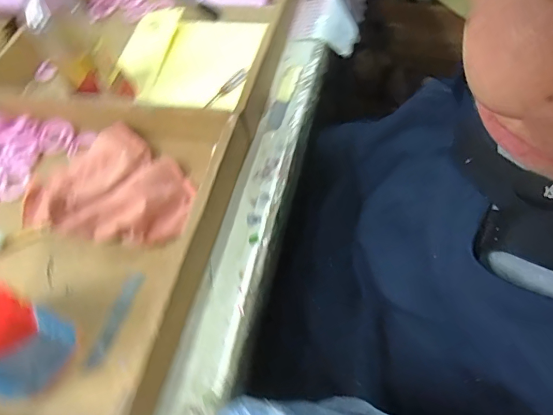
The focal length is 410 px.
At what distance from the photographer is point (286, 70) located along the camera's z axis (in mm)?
572

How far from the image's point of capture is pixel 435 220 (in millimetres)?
345

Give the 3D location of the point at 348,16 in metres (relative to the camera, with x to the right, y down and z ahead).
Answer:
(0.113, -0.299, 0.638)

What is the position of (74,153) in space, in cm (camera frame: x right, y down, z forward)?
(-25.2, -6.7, 53.0)

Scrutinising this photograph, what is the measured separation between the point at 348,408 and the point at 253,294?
0.143m

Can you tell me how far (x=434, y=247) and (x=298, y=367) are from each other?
0.274m

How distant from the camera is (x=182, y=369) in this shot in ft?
1.215

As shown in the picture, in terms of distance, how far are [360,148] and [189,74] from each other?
0.891 ft

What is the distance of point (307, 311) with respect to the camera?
0.553m

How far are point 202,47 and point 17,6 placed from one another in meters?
0.279

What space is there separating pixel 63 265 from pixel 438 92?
0.517 meters

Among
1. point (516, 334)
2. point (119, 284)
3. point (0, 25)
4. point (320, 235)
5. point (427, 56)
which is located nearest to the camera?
point (516, 334)

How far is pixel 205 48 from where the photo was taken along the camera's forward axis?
2.051ft

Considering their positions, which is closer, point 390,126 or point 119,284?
point 119,284

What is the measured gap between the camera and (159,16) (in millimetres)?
651

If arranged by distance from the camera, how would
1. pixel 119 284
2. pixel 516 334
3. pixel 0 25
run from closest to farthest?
pixel 516 334 → pixel 119 284 → pixel 0 25

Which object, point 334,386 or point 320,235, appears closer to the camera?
point 334,386

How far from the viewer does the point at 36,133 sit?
543mm

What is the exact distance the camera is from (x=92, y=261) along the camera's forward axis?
1.474ft

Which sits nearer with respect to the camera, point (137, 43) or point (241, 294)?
point (241, 294)

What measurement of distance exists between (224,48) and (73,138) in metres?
0.251

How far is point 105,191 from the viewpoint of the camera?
45.3 cm

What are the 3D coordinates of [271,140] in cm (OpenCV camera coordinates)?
(-0.6, -8.3, 51.1)
